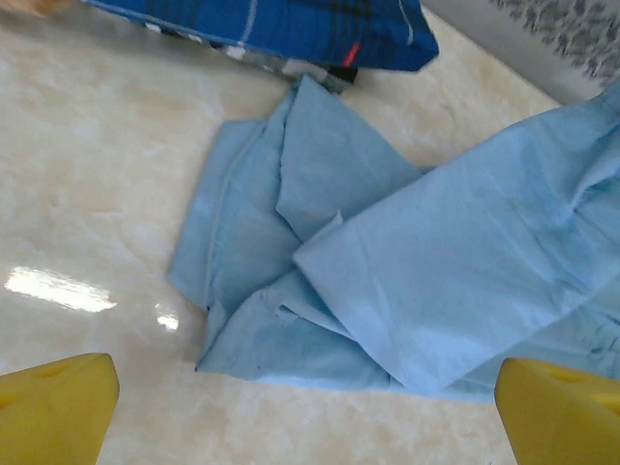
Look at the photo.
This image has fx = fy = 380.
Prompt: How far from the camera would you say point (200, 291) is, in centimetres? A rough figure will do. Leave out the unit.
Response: 30

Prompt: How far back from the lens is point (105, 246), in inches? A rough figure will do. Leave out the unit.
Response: 11

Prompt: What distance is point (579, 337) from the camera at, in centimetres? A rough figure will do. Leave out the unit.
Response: 46

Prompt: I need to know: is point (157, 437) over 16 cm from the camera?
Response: yes

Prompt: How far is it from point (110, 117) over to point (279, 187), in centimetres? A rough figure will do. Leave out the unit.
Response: 15

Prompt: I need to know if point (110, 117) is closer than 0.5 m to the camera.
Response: yes

